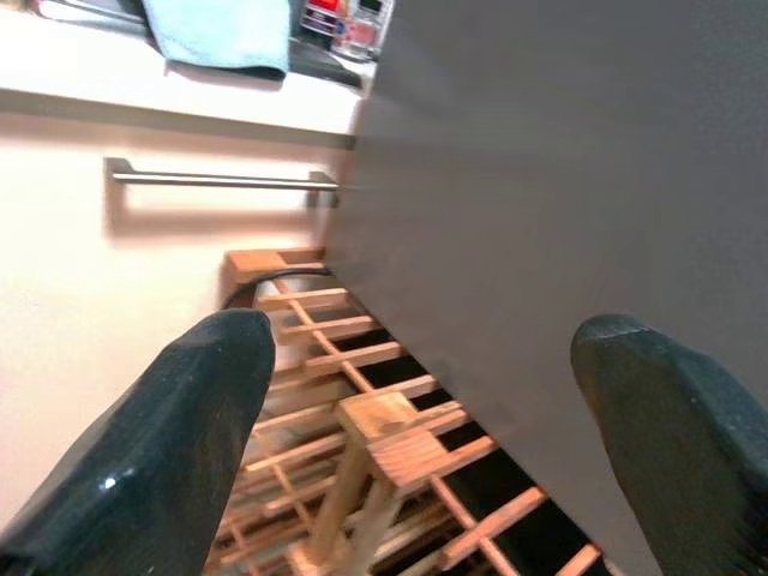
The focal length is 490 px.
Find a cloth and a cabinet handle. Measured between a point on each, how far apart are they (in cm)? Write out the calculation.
Cloth: pixel (221, 31), depth ~ 37.0 cm
Cabinet handle: pixel (216, 181), depth ~ 39.9 cm
Difference across the image ~ 10.9 cm
Depth difference = 39.9 - 37.0 = 2.9 cm
Distance = sqrt(difference across the image**2 + depth difference**2) = sqrt(10.9**2 + 2.9**2) = 11.3 cm
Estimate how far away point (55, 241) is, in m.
0.378
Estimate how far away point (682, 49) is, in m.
0.239
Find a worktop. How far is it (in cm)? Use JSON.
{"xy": [143, 78], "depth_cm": 34.2}
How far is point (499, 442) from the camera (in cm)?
36.8
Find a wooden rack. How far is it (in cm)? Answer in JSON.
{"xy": [361, 439], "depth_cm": 34.9}
